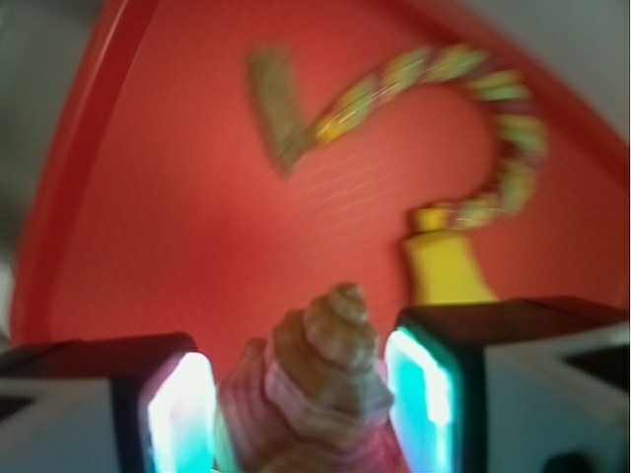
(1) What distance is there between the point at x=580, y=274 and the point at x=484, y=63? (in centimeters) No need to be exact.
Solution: about 15 centimeters
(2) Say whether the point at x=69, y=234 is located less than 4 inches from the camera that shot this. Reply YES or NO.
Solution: NO
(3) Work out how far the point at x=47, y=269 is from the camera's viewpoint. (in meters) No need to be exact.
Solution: about 0.17 meters
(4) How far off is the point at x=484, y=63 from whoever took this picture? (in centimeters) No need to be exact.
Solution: about 16 centimeters
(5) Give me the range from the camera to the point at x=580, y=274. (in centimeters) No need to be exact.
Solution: about 20 centimeters
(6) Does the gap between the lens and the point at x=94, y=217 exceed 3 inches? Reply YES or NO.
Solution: YES
